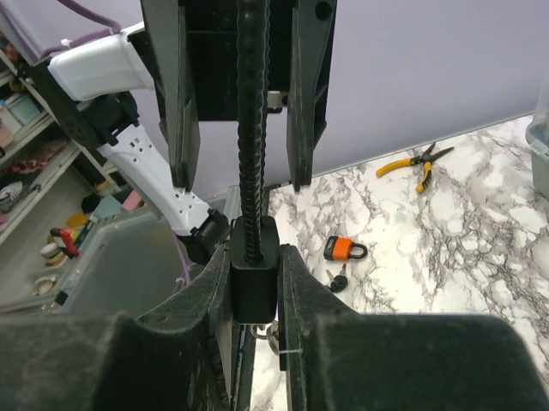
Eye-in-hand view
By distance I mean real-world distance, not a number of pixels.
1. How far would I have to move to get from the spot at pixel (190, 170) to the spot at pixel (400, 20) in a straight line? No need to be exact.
655 mm.
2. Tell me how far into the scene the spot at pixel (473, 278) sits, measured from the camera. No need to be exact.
481 mm.
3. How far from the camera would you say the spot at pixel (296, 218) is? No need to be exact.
728 mm.
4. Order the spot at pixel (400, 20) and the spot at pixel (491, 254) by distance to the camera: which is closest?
The spot at pixel (491, 254).
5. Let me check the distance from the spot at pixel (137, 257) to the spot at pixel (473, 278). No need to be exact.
735 mm.
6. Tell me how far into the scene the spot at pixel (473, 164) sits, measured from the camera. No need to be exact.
642 mm.
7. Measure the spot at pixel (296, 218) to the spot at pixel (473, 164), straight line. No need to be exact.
363 mm.
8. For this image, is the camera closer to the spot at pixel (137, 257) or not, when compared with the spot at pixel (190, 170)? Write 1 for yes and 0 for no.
0
